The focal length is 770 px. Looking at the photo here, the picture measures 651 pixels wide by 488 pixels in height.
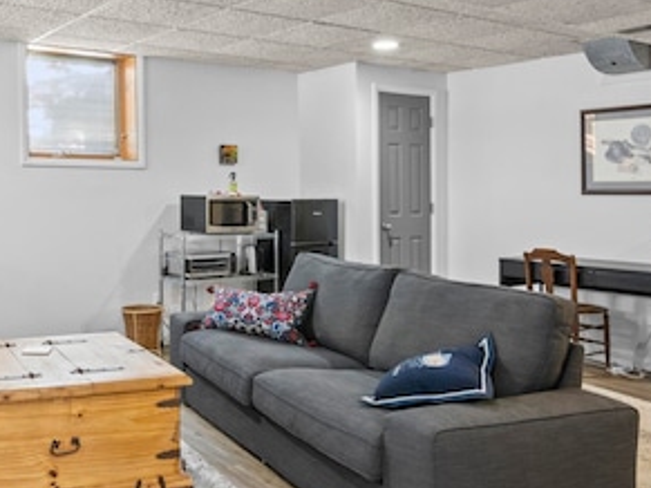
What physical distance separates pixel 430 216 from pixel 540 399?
4.31 m

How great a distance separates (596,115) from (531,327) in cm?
350

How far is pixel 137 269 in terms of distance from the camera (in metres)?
5.99

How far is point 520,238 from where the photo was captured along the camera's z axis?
670 centimetres

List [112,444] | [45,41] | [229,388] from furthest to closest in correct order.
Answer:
[45,41]
[229,388]
[112,444]

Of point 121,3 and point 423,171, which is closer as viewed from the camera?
point 121,3

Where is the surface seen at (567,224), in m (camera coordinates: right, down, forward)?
(1.84, -0.16, 6.39)

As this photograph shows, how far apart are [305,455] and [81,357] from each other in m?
1.00

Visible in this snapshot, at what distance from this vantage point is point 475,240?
7024 millimetres

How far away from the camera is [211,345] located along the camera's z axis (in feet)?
13.2

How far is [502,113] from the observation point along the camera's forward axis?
674cm

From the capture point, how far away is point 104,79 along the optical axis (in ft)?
19.2

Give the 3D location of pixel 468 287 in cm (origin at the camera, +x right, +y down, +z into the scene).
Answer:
(59, 18, 342)

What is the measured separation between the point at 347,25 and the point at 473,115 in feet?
7.82

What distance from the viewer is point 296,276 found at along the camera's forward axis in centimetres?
456

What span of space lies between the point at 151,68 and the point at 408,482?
428cm

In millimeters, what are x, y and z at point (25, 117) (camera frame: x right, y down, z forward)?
(-2187, -921, 5336)

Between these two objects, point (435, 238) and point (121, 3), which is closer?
point (121, 3)

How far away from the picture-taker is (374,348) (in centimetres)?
370

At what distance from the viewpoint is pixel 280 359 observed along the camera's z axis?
3.71 meters

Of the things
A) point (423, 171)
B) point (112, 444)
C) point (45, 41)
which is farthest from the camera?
point (423, 171)

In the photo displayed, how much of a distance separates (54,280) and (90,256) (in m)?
0.33

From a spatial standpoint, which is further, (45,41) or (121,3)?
(45,41)
